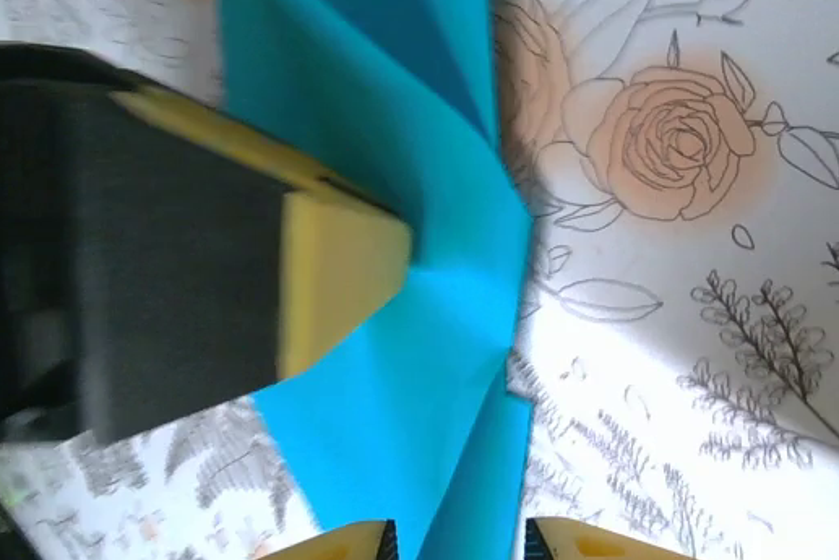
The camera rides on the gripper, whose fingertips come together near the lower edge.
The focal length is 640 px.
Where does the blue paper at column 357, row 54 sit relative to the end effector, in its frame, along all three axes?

left by 0.022 m / up by 0.063 m / forward by 0.081 m

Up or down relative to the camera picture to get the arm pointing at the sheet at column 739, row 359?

up

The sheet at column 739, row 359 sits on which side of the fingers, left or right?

right

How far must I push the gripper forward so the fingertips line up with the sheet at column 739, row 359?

0.026 m

